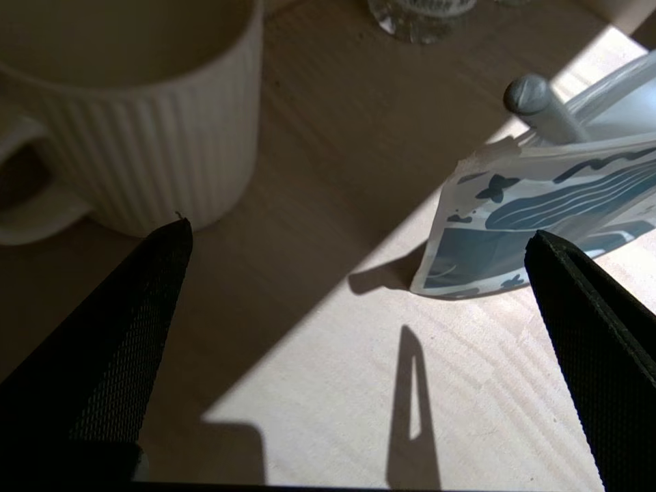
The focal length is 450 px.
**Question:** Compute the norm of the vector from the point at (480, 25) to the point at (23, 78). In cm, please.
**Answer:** 28.2 cm.

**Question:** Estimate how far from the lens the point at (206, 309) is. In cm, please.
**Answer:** 18.8 cm.

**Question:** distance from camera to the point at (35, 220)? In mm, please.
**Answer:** 159 mm.

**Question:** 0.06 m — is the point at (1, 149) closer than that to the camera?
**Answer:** Nope.

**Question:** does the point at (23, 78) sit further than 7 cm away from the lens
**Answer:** Yep.

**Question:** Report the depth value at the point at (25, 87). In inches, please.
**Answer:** 4.6 in.

